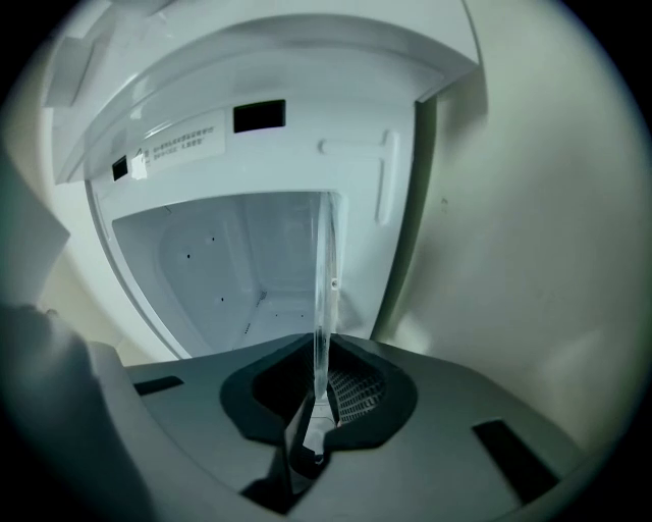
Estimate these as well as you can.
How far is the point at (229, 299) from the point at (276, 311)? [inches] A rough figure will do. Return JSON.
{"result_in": 5}

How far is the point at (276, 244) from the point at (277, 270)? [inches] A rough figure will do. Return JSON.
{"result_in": 3}

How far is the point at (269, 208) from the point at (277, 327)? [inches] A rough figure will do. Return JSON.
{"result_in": 11}

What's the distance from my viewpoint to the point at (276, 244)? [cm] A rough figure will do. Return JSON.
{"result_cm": 36}

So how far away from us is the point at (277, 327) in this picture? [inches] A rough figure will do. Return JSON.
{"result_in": 13}

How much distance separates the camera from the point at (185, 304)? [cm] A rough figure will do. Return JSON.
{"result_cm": 17}

